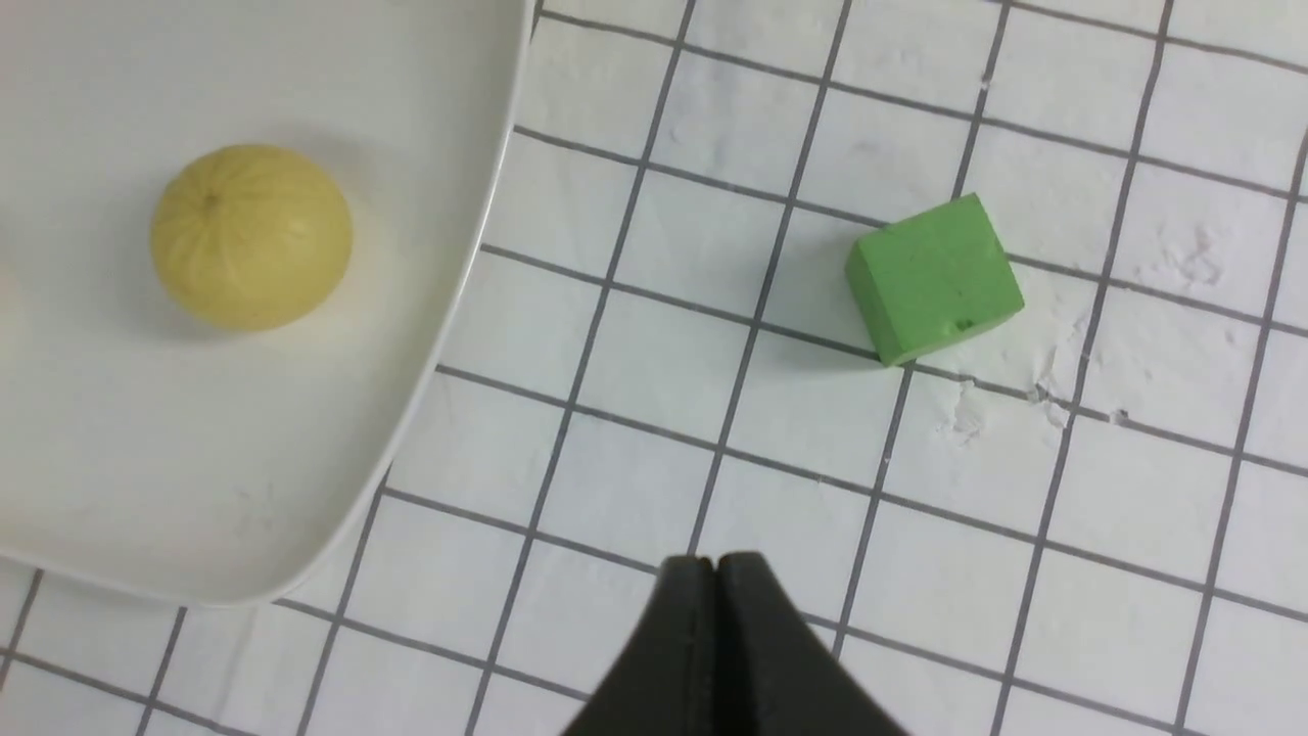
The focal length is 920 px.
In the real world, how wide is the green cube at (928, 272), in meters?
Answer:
I'd say 0.042 meters.
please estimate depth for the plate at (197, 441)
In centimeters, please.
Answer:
I'd say 28.3 centimeters.
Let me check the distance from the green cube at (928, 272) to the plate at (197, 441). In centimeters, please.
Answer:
22.1 centimeters or so.
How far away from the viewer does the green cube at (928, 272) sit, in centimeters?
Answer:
24.7 centimeters.
